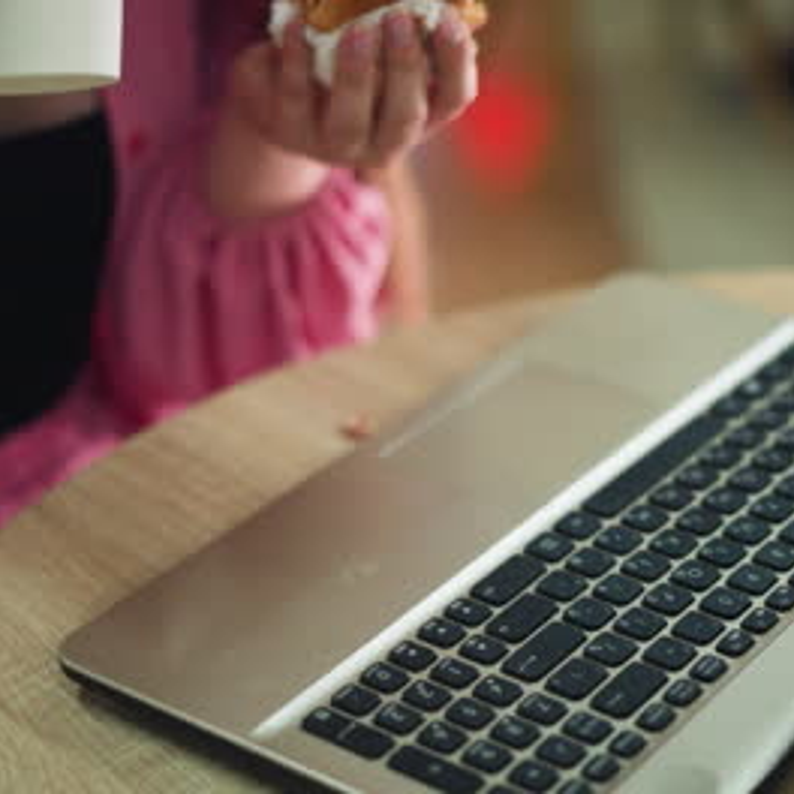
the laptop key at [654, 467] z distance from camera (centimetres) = 120
